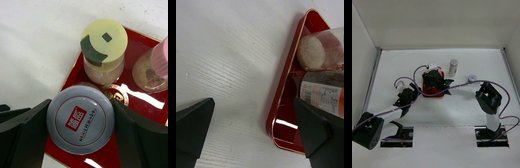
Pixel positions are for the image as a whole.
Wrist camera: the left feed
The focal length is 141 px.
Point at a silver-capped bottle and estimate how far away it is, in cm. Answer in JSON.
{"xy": [80, 125], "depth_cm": 12.0}
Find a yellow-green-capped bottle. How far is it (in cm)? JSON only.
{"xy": [104, 42], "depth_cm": 13.7}
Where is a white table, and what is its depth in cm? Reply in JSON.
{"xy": [25, 42], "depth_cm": 27.0}
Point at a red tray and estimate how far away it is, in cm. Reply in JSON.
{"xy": [157, 104], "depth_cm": 22.4}
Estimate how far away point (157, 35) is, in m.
0.24
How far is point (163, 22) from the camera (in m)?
0.24
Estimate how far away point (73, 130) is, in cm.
12.0
